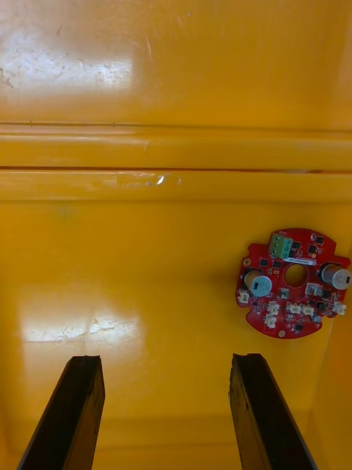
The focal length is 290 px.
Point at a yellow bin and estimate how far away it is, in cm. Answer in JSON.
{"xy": [133, 178], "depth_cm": 14.1}
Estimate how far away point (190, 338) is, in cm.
25.0
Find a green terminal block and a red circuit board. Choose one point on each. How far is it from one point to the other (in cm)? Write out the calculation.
Green terminal block: at (279, 245), depth ~ 21.6 cm
Red circuit board: at (323, 299), depth ~ 23.2 cm
Offset across the image ~ 6.1 cm
Depth offset = 23.2 - 21.6 = 1.6 cm
Straight-line distance = sqrt(offset across the image**2 + depth offset**2) = sqrt(6.1**2 + 1.6**2) = 6.3 cm
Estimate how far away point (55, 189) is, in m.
0.141
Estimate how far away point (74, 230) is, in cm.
21.5
